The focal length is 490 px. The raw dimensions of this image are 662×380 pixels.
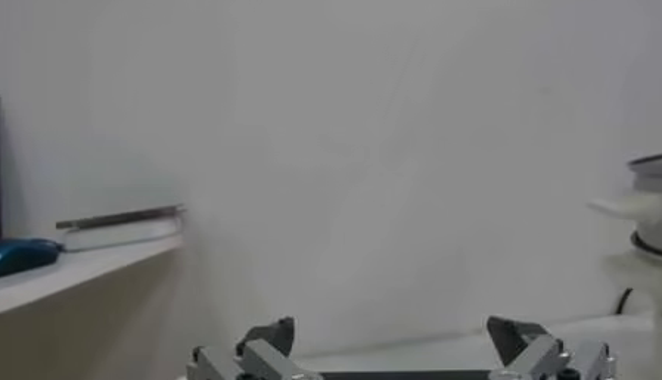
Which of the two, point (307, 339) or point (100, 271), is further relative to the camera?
point (307, 339)

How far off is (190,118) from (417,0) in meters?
0.35

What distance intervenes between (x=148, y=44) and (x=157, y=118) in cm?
10.1

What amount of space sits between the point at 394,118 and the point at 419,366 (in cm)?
32.7

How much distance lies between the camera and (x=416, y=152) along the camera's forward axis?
66.6 centimetres

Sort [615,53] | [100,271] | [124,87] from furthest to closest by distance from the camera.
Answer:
1. [124,87]
2. [615,53]
3. [100,271]

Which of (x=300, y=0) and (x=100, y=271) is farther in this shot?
(x=300, y=0)

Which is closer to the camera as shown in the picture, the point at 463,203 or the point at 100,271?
the point at 100,271

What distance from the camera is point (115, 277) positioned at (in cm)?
72.1

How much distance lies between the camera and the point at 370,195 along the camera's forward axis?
2.219 ft

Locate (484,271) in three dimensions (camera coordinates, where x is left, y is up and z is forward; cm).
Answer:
(-21.6, -11.5, 66.7)

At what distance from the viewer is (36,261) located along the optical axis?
0.51 m

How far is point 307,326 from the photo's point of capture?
2.296 feet

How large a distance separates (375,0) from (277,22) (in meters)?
0.13

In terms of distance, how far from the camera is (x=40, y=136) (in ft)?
2.36

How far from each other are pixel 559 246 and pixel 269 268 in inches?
16.15

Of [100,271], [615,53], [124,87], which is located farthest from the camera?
[124,87]

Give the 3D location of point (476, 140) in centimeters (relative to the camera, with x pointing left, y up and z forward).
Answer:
(-20.0, 6.7, 65.6)

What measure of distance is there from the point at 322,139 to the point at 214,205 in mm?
179

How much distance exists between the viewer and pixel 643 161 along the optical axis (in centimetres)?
45.5

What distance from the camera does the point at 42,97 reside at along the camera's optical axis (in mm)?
717

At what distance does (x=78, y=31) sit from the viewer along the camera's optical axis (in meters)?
0.71

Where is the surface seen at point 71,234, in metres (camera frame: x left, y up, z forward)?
(0.333, -0.059, 0.644)
